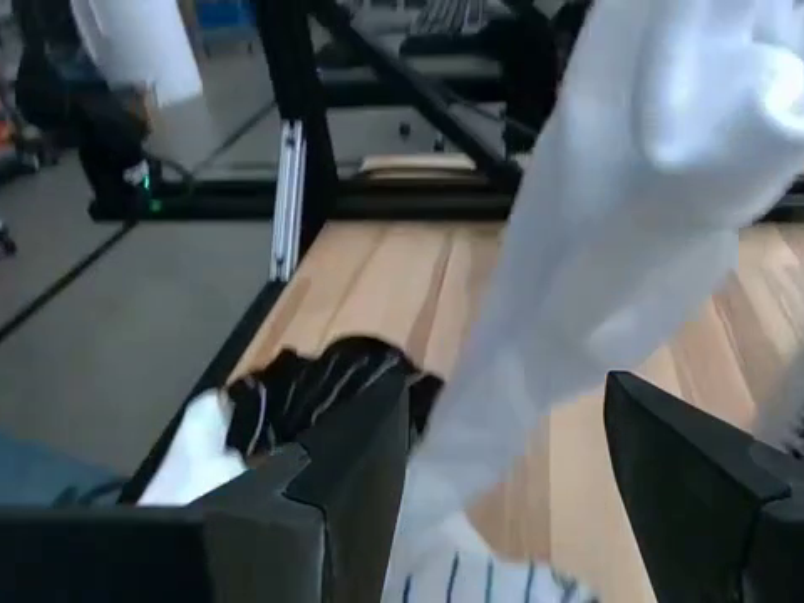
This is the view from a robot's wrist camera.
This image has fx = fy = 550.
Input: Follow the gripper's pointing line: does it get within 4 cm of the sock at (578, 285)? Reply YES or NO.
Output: YES
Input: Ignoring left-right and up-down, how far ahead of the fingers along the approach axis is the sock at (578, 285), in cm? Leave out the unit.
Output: 2.3
